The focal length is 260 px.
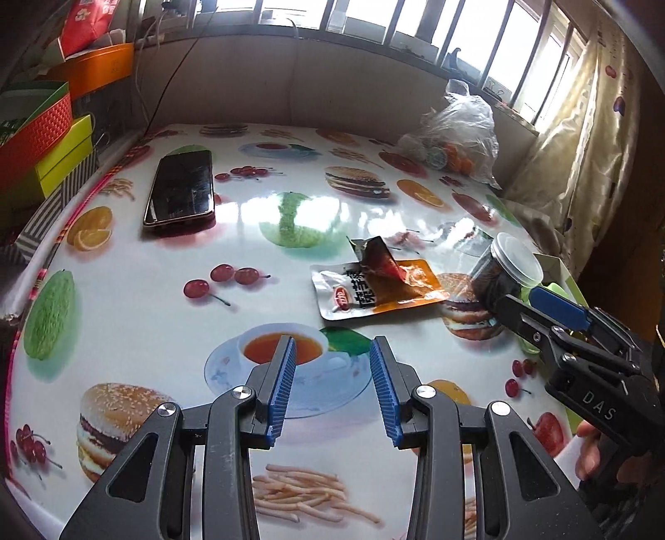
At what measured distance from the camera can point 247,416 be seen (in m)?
0.071

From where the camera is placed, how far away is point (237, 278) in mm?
192

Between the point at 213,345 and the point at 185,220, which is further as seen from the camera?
the point at 185,220

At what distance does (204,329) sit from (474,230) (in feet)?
1.200

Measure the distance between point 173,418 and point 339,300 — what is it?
0.148 meters

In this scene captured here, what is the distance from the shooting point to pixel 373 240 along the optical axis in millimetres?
204

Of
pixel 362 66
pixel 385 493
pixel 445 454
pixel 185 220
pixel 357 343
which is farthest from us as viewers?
pixel 362 66

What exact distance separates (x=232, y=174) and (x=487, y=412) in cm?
33.4

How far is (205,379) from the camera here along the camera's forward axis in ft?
0.453

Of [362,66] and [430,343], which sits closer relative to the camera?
[430,343]

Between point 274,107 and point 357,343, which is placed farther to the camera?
point 274,107

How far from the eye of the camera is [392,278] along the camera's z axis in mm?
217

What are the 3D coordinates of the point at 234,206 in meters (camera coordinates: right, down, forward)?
(-0.101, -0.076, 0.247)

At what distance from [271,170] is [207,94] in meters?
0.289

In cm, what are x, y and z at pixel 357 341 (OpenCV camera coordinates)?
(2.0, 4.5, 18.1)

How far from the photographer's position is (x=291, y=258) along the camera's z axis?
0.218 metres

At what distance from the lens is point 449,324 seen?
0.210 metres

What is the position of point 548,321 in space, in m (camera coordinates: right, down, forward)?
(0.121, 0.023, 0.102)

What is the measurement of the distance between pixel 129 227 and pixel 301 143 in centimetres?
30.7

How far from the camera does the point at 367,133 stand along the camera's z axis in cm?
51.3

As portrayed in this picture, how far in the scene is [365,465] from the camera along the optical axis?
126 millimetres

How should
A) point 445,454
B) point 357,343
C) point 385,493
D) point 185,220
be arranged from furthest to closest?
point 185,220
point 357,343
point 385,493
point 445,454

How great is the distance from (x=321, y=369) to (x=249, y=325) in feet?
0.192
